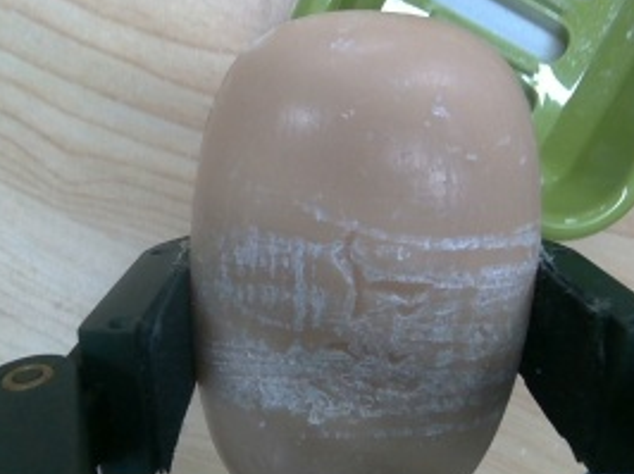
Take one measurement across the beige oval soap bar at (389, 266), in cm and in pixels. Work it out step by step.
Actual size: about 5.2 cm
Edge pixels: (191, 266), (535, 266)
Apparent size = 535 - 191 = 344 px
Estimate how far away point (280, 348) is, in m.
0.07
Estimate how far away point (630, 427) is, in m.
0.07
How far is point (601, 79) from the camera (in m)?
0.14
